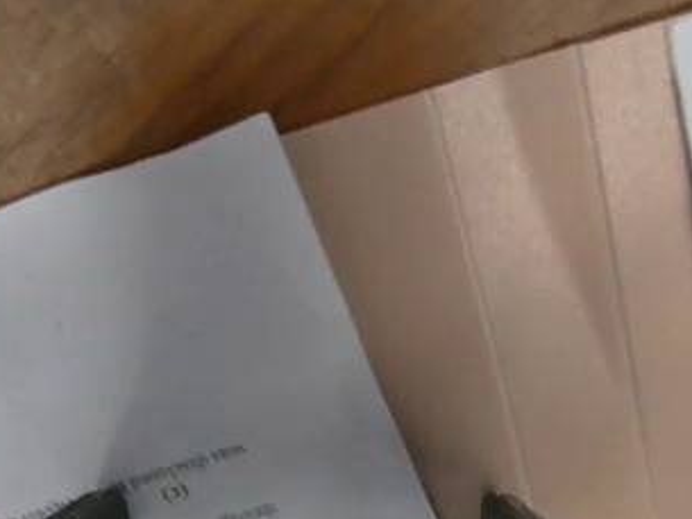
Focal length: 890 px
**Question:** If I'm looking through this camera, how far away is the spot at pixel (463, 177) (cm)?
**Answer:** 12.1 centimetres.

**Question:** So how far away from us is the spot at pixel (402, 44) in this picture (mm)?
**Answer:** 116 millimetres.

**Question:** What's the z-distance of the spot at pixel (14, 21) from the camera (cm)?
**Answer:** 11.4 centimetres.

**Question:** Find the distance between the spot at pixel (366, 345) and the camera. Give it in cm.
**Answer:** 12.8 centimetres.

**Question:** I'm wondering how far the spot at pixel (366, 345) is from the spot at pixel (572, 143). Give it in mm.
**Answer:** 40 millimetres.

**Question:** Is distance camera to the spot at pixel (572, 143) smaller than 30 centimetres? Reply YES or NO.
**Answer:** YES.

